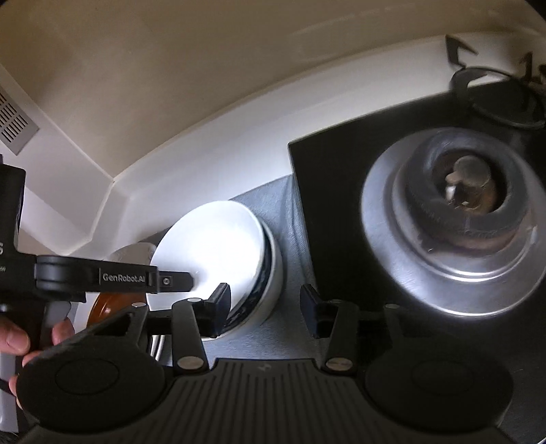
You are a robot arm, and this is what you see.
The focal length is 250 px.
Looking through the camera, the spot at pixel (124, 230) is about 43.7 cm away.
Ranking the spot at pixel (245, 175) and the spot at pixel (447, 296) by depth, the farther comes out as the spot at pixel (245, 175).
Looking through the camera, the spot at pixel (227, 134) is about 40.2 cm away.
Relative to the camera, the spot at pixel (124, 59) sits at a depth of 28.0 cm.
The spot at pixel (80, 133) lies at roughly 36.6 cm from the camera.
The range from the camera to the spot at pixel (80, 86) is 29.3 cm.
